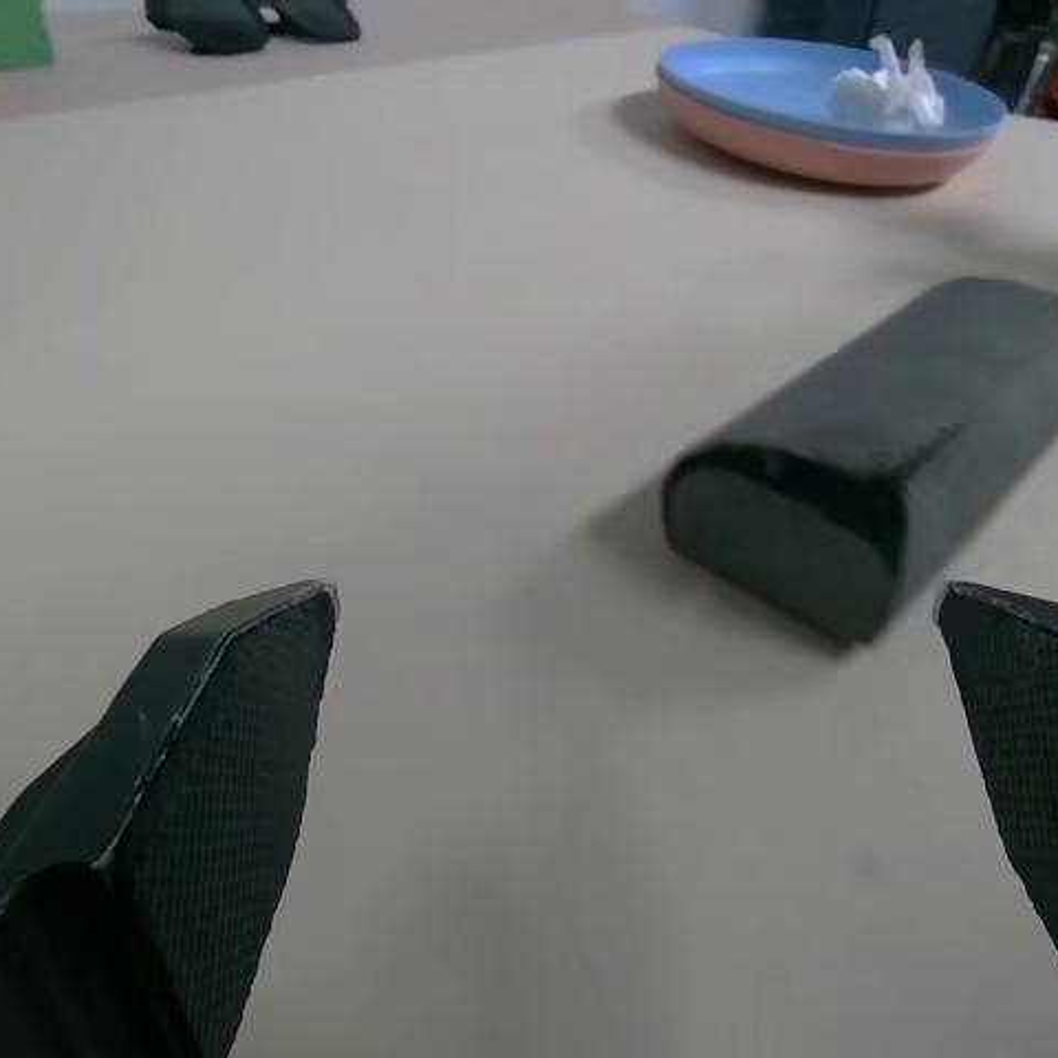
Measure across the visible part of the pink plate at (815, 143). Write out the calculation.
Actual size ≈ 15.0 cm
Endpoints: (675, 117), (959, 171)
Apparent size = sqrt((959 - 675)^2 + (171 - 117)^2) = 289 px
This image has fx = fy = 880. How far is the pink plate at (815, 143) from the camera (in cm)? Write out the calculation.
Depth = focal length * actual size / apparent size = 880 * 15.0 / 289 = 45.7 cm
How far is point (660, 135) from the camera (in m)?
0.48
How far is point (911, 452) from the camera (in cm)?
18.2
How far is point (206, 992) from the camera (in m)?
0.07
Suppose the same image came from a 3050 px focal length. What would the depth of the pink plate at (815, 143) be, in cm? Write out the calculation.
Depth = focal length * actual size / apparent size = 3050 * 15.0 / 289 = 158.3 cm
